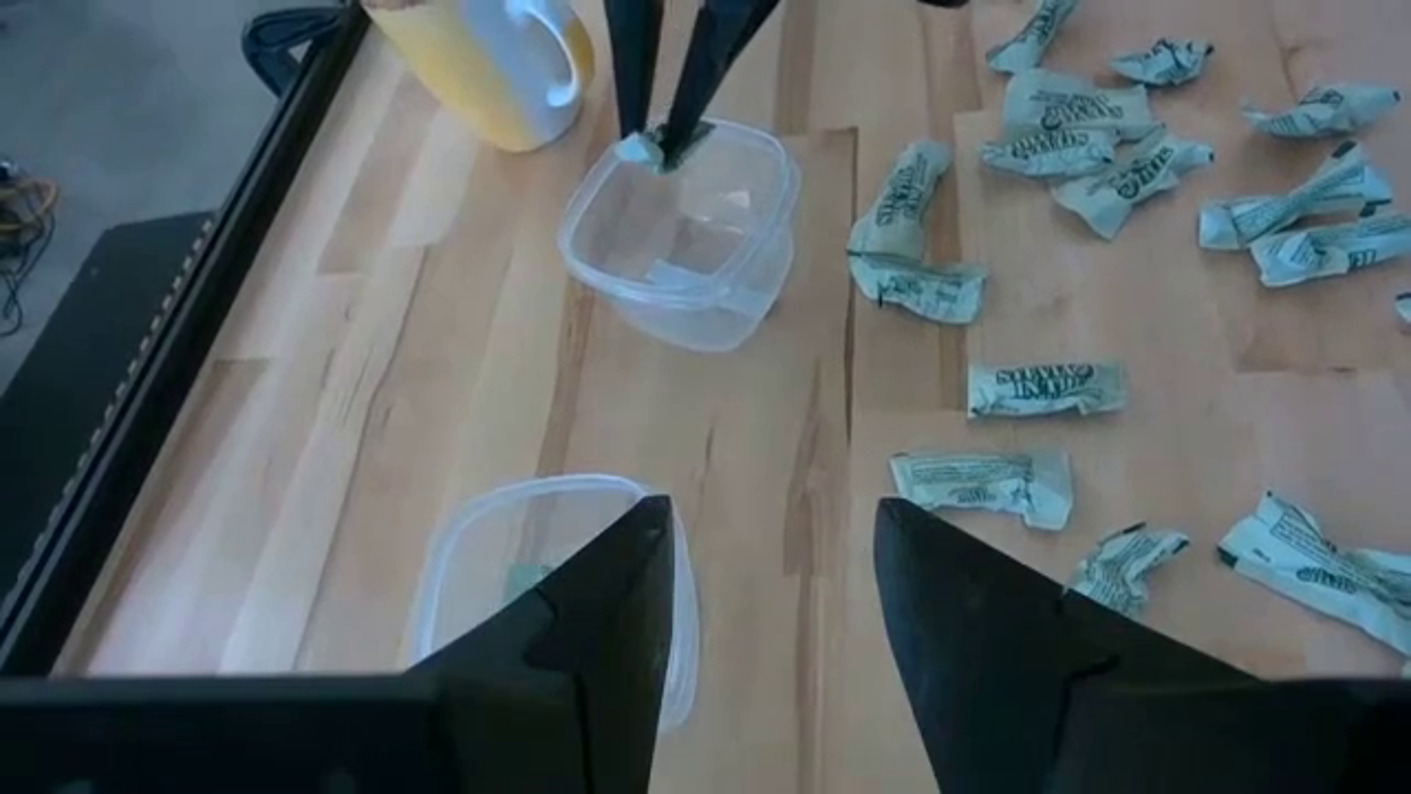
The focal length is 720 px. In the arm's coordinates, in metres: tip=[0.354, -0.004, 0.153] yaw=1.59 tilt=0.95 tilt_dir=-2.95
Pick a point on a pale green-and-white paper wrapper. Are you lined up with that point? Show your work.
Pale green-and-white paper wrapper: at (1037, 389)
Going straight down, the gripper lands at: (853, 706)
Error right in the picture ≈ 0.075 m
Error up in the picture ≈ 0.096 m
Picture right, in the arm's axes = (cos(yaw), sin(yaw)) = (cos(1.59), sin(1.59)) = (-0.019, 1.000)
Picture up, in the arm's axes = (-sin(yaw), cos(yaw)) = (-1.000, -0.019)
Move = error right × picture right + error up × picture up = 0.075 × (-0.019, 1.000) + 0.096 × (-1.000, -0.019) = (-0.097, 0.073) m
Goal = tip + move = (0.354, -0.004) + (-0.097, 0.073) = (0.257, 0.069) m
Length of the move = √((-0.097)² + 0.073²) = 0.121 m
Lined up (within 0.02 m)? 0.121 ≥ 0.02, so no
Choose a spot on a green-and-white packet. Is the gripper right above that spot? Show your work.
Green-and-white packet: at (1006, 484)
Going straight down, the gripper lands at: (853, 706)
Error right in the picture ≈ 0.058 m
Error up in the picture ≈ 0.065 m
Picture right, in the arm's axes = (cos(yaw), sin(yaw)) = (cos(1.59), sin(1.59)) = (-0.019, 1.000)
Picture up, in the arm's axes = (-sin(yaw), cos(yaw)) = (-1.000, -0.019)
Move = error right × picture right + error up × picture up = 0.058 × (-0.019, 1.000) + 0.065 × (-1.000, -0.019) = (-0.066, 0.057) m
Goal = tip + move = (0.354, -0.004) + (-0.066, 0.057) = (0.288, 0.053) m
Length of the move = √((-0.066)² + 0.057²) = 0.087 m
Lined up (within 0.02 m)? 0.087 ≥ 0.02, so no
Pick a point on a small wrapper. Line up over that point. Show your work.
Small wrapper: at (1105, 195)
Going straight down, the gripper lands at: (853, 706)
Error right in the picture ≈ 0.119 m
Error up in the picture ≈ 0.178 m
Picture right, in the arm's axes = (cos(yaw), sin(yaw)) = (cos(1.59), sin(1.59)) = (-0.019, 1.000)
Picture up, in the arm's axes = (-sin(yaw), cos(yaw)) = (-1.000, -0.019)
Move = error right × picture right + error up × picture up = 0.119 × (-0.019, 1.000) + 0.178 × (-1.000, -0.019) = (-0.180, 0.116) m
Goal = tip + move = (0.354, -0.004) + (-0.180, 0.116) = (0.174, 0.112) m
Length of the move = √((-0.180)² + 0.116²) = 0.214 m
Lined up to begin with (within 0.02 m)? 0.214 ≥ 0.02, so no
